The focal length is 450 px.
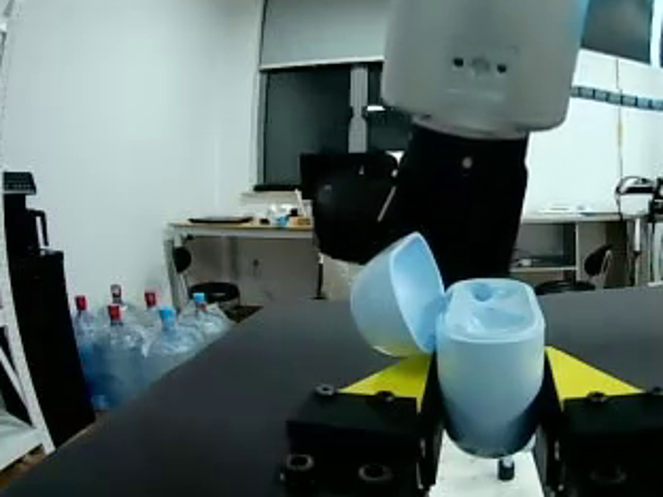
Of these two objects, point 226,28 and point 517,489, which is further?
point 226,28

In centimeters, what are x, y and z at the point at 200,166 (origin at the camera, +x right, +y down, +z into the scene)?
(-93.3, -51.9, 300.0)

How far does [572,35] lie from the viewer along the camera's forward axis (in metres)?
0.15

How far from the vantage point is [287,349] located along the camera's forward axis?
526 mm

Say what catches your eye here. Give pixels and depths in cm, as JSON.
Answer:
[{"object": "case", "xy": [487, 385], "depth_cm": 9.4}]

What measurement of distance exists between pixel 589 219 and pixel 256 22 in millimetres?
2725

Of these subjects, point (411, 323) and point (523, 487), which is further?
point (523, 487)

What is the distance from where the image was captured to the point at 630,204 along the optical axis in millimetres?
2112

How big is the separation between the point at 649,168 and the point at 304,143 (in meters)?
2.41

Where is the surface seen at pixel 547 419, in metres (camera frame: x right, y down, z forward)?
(0.048, 0.043, 0.094)

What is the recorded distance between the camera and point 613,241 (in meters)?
2.29

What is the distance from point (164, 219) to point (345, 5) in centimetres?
191.5

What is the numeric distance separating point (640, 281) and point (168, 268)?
9.226 feet

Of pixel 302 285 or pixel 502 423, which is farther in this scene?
pixel 302 285

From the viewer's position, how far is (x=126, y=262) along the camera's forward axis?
90.96 inches

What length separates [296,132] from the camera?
10.510ft

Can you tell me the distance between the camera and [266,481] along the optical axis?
275mm

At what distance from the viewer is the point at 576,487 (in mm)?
63
